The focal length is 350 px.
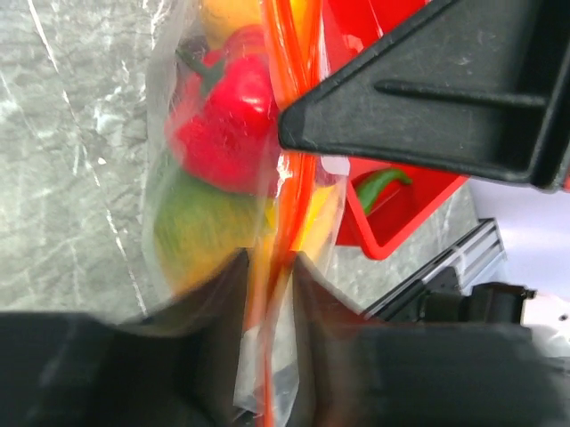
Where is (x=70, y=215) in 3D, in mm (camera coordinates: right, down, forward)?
(-168, 0, 273)

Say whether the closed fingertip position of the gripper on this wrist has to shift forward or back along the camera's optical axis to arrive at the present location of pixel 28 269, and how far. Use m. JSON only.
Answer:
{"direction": "forward", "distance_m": 0.105}

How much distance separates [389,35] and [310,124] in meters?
0.036

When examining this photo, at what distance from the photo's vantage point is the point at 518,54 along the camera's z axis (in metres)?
0.103

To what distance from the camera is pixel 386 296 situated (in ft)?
1.585

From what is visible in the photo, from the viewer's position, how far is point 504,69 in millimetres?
105

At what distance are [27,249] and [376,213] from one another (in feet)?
1.233

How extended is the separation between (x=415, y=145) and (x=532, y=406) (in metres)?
0.098

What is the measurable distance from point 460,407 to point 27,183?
311mm

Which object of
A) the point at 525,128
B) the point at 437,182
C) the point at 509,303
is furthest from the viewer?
the point at 437,182

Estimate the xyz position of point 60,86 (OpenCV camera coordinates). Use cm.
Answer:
(-17.9, -10.3, 27.6)

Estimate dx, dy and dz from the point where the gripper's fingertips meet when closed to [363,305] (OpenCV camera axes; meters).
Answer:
(0.111, 0.100, 0.307)

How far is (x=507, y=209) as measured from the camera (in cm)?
66.9

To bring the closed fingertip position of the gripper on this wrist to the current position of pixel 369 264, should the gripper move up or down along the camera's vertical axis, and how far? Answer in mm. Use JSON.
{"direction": "down", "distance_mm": 48}

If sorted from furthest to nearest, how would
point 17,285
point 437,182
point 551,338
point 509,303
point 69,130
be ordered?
point 437,182 → point 509,303 → point 551,338 → point 69,130 → point 17,285

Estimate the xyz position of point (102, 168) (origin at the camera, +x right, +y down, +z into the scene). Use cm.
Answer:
(-15.1, -3.9, 28.9)

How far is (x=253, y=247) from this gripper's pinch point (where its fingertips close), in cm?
1.1

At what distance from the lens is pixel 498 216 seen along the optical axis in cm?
68.6

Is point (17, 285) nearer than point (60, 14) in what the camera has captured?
Yes

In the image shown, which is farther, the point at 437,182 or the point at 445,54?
the point at 437,182

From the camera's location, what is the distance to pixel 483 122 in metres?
0.110

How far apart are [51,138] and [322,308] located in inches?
10.97

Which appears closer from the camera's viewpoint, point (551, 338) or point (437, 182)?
point (551, 338)

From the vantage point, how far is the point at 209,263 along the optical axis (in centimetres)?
16.4

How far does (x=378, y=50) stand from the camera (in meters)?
0.107

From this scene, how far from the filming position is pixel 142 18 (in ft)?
1.046

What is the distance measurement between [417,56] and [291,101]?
0.138 ft
